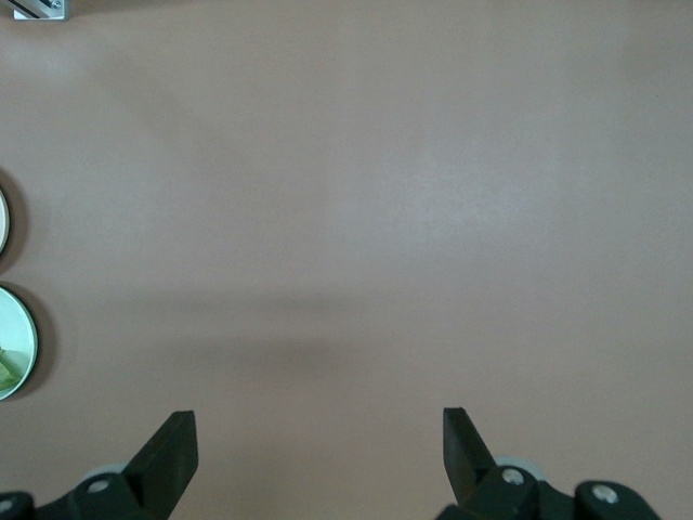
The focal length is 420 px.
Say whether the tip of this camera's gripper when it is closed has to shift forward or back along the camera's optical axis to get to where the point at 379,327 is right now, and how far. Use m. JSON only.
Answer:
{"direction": "forward", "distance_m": 0.466}

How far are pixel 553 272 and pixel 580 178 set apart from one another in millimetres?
139

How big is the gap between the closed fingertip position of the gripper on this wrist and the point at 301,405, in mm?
514

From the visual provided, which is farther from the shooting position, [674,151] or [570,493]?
[570,493]

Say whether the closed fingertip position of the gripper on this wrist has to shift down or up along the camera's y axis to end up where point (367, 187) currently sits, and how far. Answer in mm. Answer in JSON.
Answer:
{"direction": "up", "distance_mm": 168}

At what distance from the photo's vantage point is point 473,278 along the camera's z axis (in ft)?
2.016

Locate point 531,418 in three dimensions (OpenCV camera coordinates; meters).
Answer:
(0.272, 0.235, 0.623)

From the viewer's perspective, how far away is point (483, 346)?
62.1 centimetres

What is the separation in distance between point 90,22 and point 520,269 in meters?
0.741

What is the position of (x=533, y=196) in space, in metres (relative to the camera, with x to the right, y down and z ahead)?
(0.264, -0.094, 0.600)

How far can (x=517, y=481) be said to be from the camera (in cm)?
10.1

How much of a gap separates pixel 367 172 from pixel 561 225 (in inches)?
11.40

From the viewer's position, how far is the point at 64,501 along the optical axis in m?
0.101

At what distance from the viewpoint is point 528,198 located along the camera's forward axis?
60.0cm

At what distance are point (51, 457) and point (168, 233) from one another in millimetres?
426

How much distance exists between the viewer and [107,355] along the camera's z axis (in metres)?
0.665

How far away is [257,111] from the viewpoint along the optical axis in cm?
61.9

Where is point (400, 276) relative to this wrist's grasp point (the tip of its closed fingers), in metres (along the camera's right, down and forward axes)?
(0.086, -0.037, 0.458)

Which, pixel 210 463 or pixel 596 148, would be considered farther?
pixel 210 463

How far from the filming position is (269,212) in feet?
2.064

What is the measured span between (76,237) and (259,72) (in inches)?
15.15

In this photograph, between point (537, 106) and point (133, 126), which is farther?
point (133, 126)

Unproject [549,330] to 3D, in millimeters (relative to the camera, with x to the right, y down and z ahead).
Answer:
(294, 102, 612)

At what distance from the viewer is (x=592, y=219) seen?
596 millimetres

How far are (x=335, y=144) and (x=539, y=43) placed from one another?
1.049ft
